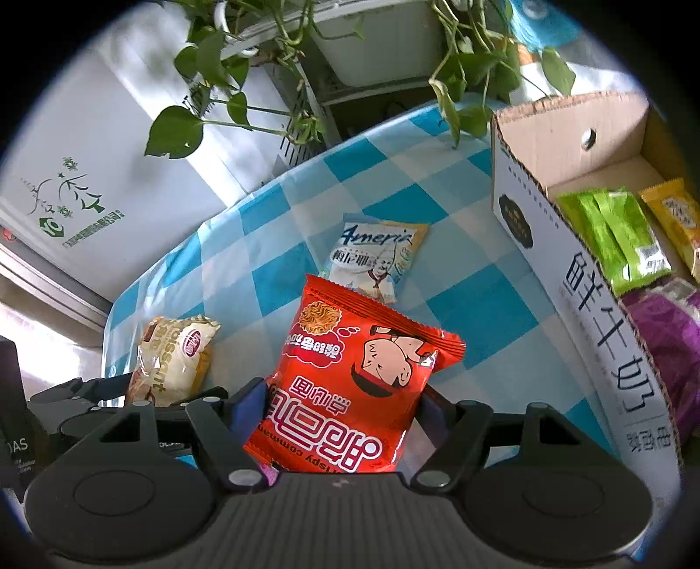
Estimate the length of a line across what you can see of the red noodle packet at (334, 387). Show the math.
Actual size ≈ 6.0 cm
Edge pixels: (278, 364), (413, 420)
Size in the image = √((413 - 278)² + (420 - 364)²) = 146 px
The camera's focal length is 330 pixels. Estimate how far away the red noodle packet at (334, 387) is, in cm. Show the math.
Depth = focal length · actual size / size in the image = 330 · 6.0 / 146 = 13.6 cm
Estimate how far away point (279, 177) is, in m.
0.348
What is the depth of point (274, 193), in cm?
34.1
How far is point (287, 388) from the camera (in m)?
0.129
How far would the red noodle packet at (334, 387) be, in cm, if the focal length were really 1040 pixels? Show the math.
Depth = focal length · actual size / size in the image = 1040 · 6.0 / 146 = 42.7 cm
